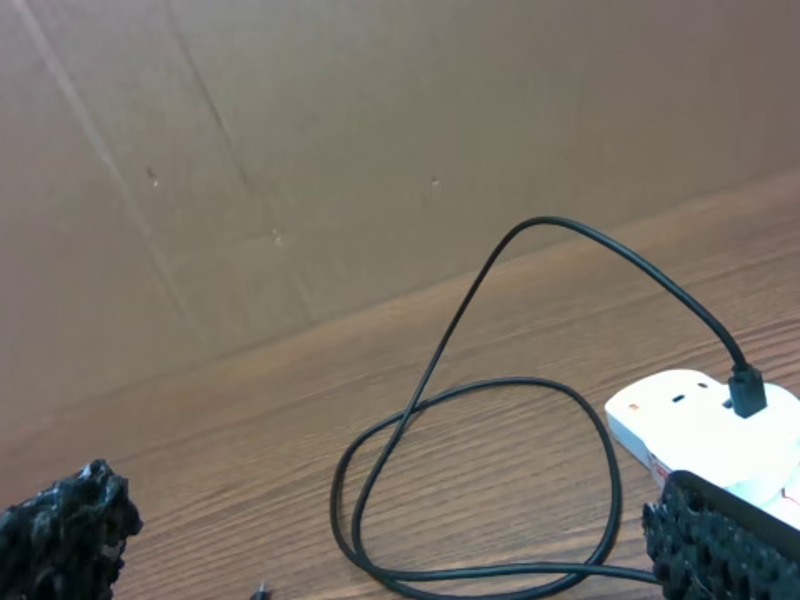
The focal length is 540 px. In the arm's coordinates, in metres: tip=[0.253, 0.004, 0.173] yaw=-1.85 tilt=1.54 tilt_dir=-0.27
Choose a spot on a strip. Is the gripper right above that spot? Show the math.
Strip: pixel (714, 424)
Spot straight below the gripper: below the image
Gap right in the image ≈ 0.105 m
Gap up in the image ≈ 0.131 m
Image right, in the arm's axes = (cos(yaw), sin(yaw)) = (cos(-1.85), sin(-1.85)) = (-0.276, -0.961)
Image up, in the arm's axes = (-sin(yaw), cos(yaw)) = (0.961, -0.276)
Move = gap right × image right + gap up × image up = 0.105 × (-0.276, -0.961) + 0.131 × (0.961, -0.276) = (0.097, -0.137) m
New position = tip + move = (0.253, 0.004) + (0.097, -0.137) = (0.350, -0.133) m
Length of the move = √(0.097² + (-0.137)²) = 0.168 m
Lined up (within 0.02 m)? 0.168 ≥ 0.02, so no
